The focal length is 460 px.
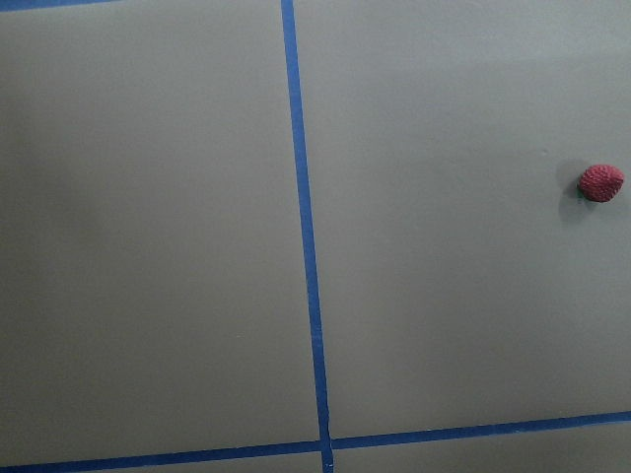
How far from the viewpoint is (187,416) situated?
39.1cm

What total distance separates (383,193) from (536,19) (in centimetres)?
19.1

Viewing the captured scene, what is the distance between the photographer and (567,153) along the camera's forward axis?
383mm

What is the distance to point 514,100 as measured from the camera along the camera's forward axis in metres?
0.380

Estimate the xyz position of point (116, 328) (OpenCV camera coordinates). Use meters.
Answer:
(-0.168, 0.075, 0.386)

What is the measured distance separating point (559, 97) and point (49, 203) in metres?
0.432

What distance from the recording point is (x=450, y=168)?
0.382 metres

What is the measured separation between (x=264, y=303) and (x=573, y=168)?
0.283 metres

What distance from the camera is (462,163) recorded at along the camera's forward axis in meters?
0.382

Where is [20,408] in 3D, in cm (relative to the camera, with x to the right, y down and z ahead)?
(-25.2, 14.4, 38.9)

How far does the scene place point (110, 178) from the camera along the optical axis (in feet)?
1.243

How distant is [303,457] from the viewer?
39.5 cm

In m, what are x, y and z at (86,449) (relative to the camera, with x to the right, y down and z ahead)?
(-0.197, 0.181, 0.391)

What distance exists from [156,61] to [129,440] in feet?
1.048

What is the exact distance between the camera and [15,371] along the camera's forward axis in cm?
38.7

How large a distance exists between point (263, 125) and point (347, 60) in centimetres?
8.7

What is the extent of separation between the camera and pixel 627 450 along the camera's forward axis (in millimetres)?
398

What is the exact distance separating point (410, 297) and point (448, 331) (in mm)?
44
